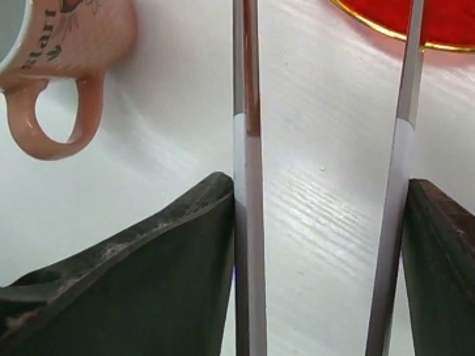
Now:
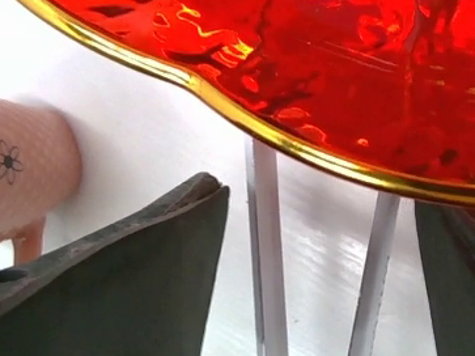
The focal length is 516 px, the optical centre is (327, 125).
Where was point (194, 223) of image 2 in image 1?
on the gripper
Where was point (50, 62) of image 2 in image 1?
out of view
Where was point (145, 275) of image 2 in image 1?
on the gripper
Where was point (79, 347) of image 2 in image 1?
on the gripper
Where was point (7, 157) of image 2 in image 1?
out of view
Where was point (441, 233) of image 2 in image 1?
on the gripper
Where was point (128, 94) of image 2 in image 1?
out of view
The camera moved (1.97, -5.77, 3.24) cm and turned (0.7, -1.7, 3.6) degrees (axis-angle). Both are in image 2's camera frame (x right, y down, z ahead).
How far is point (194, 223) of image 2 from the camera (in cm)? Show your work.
Same point in image 1: it moves with the camera, so can't triangulate
Depth by eye: about 12.0 cm
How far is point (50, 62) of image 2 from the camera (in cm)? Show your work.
Same point in image 1: out of view, so can't triangulate
Depth by eye: about 23.1 cm
